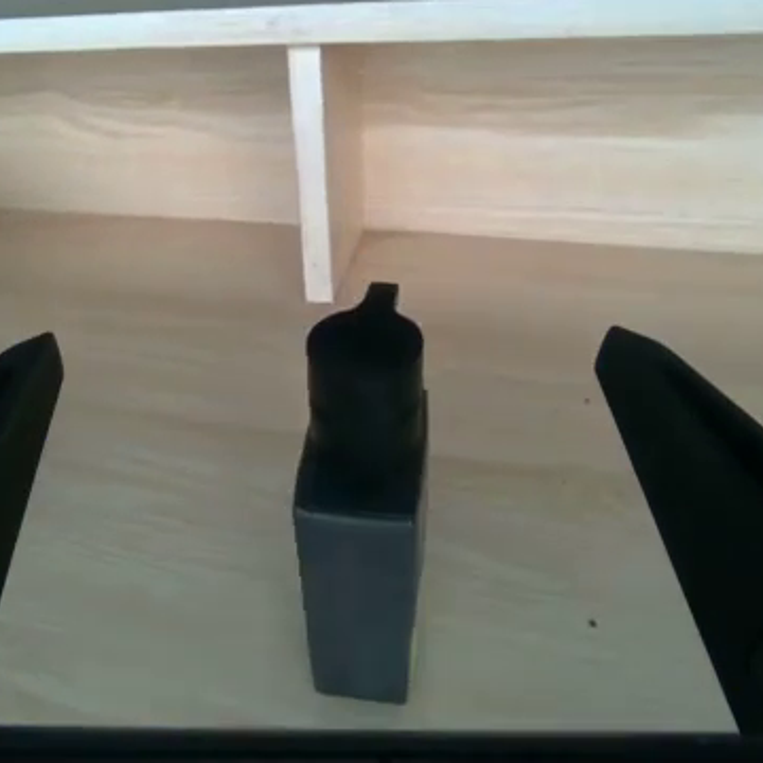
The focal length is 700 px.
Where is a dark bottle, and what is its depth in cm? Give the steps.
Position in the image: (363, 458)
Edges: (295, 486), (424, 495)
Apparent size = √((424 - 295)² + (495 - 486)²) = 129 px
Physical size ≈ 3.4 cm
Distance = focal length · physical size / apparent size = 700 · 3.4 / 129 = 18.4 cm
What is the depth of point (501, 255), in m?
0.455
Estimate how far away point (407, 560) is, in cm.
19.1
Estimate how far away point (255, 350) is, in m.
0.418
